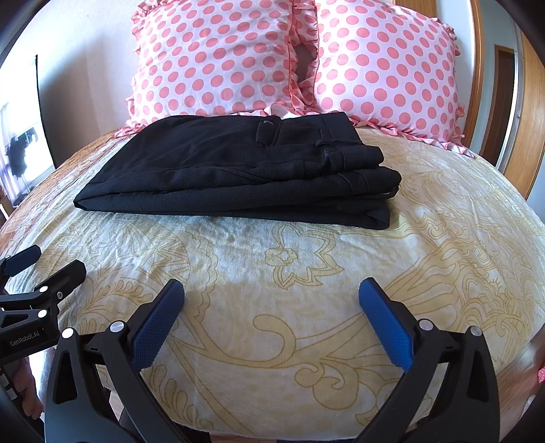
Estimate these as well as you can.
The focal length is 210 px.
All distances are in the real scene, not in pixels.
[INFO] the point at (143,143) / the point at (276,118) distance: 7.6 inches
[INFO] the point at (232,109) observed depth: 15.4 inches
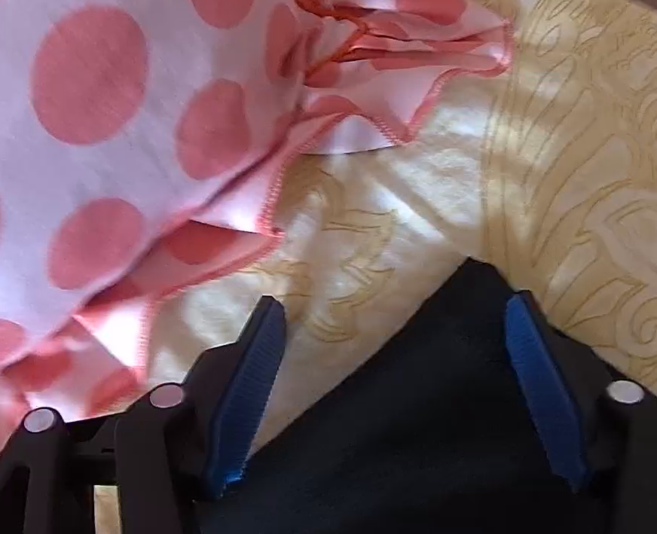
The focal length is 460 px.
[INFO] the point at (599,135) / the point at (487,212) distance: 2.1 inches
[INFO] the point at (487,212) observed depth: 5.2 inches
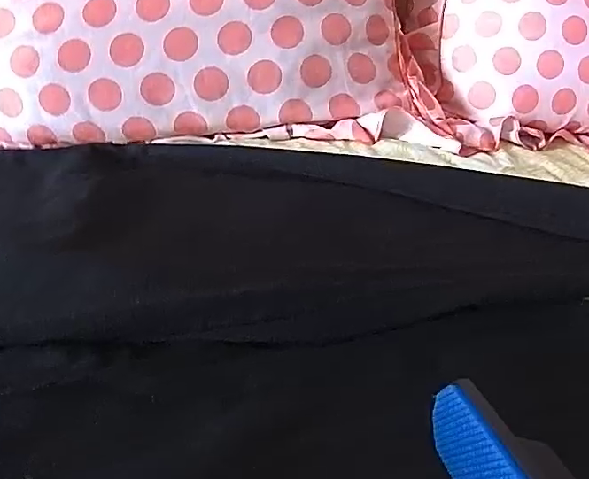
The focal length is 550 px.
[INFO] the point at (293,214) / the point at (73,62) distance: 9.3 inches
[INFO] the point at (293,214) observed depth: 12.2 inches
